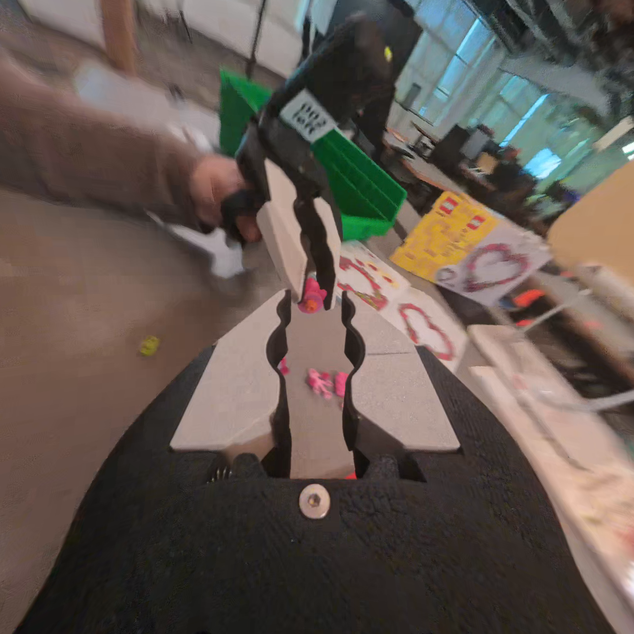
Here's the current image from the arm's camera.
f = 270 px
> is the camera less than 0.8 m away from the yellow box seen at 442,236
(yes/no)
yes
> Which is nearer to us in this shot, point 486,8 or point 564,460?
point 564,460
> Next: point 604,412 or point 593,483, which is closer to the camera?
point 593,483
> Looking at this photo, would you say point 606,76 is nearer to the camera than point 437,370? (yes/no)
no
